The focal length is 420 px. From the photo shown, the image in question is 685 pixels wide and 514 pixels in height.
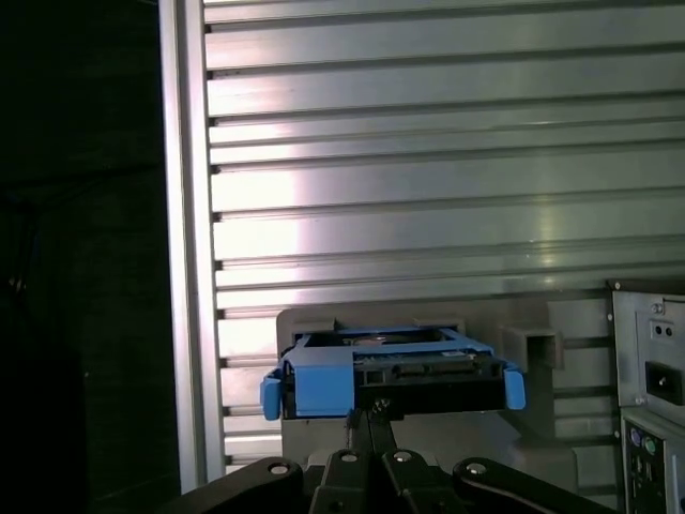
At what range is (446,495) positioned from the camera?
0.300ft

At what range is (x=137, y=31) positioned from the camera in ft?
3.779

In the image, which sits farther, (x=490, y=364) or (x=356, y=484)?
(x=490, y=364)

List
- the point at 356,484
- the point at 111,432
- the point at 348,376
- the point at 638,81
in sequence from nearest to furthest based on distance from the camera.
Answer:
the point at 356,484
the point at 348,376
the point at 638,81
the point at 111,432

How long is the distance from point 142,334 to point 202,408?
89.5 cm

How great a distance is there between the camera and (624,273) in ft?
1.124

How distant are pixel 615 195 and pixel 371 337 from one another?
236 mm

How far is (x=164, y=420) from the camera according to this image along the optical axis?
1.124 metres

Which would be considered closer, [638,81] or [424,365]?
[424,365]

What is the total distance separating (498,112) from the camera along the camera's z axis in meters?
0.346

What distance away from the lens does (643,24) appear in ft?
1.132

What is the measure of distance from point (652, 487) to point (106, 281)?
3.978 ft

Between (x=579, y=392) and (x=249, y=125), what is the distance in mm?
347

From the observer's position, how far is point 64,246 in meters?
1.149

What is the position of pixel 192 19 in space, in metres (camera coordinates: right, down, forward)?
(-0.126, -0.202, 0.351)

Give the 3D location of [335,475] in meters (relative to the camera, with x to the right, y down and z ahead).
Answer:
(-0.002, 0.052, 0.101)

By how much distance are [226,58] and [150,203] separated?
2.933 ft

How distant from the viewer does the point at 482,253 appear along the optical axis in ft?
1.131

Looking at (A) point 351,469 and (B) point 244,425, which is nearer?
(A) point 351,469

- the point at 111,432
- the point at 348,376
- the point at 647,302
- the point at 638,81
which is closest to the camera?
the point at 348,376

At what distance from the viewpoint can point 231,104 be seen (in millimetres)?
350

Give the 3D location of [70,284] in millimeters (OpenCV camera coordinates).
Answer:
(-747, 62, 1148)

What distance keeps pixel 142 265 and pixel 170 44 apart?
2.959ft
